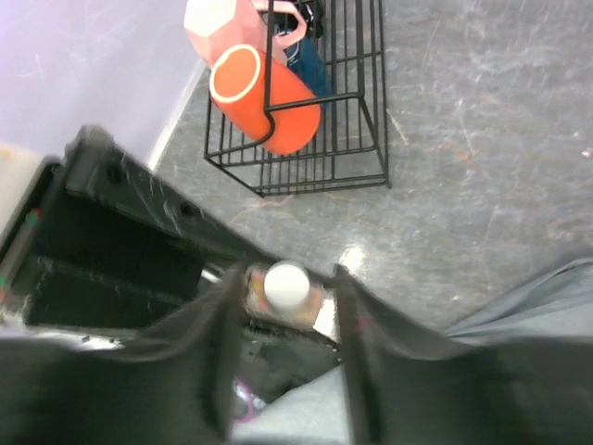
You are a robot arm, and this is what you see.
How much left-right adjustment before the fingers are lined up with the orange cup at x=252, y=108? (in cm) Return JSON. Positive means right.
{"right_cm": -3.5}
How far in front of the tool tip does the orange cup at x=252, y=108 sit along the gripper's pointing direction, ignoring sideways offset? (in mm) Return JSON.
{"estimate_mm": 213}
